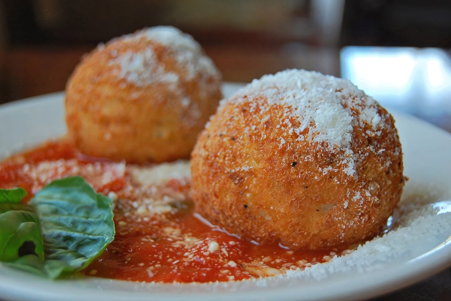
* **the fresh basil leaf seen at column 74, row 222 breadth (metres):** 0.027
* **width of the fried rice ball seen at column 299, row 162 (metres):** 0.062
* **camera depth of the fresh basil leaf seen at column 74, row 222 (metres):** 0.209
